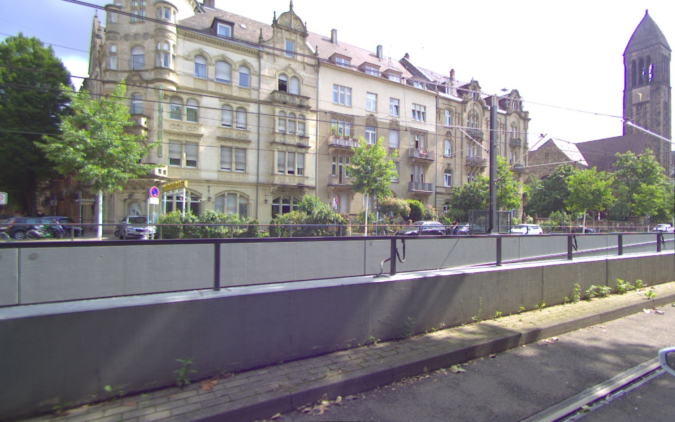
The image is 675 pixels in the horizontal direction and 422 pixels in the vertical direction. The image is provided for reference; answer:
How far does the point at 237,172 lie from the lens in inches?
1165

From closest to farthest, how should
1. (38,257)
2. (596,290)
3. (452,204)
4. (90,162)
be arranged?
(596,290), (38,257), (90,162), (452,204)

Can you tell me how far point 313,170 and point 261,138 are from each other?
5.73 m

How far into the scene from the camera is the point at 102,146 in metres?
15.9

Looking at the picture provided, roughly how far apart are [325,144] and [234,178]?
955 cm

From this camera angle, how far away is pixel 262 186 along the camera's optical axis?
101ft

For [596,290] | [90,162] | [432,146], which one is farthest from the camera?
[432,146]

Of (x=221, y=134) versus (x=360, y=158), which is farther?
(x=221, y=134)

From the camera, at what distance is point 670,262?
8.34m

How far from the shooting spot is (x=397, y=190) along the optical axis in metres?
38.8

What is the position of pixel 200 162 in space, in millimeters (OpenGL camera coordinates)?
(-11312, 4000, -28086)

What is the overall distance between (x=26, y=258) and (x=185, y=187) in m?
20.1

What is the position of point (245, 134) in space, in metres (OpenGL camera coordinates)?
(-8.23, 6.57, -30.00)

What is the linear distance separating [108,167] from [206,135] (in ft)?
42.2

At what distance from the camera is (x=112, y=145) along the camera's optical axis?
1633 centimetres

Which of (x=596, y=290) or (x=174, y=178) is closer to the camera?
(x=596, y=290)

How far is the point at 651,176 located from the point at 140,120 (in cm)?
7990

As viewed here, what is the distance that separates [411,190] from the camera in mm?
38950

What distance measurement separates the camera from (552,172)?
65098 millimetres

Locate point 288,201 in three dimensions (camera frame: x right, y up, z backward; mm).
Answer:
(-5545, 1265, -37445)

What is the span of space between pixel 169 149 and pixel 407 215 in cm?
2248

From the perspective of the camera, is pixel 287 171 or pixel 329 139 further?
pixel 287 171

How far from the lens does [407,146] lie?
3941 centimetres
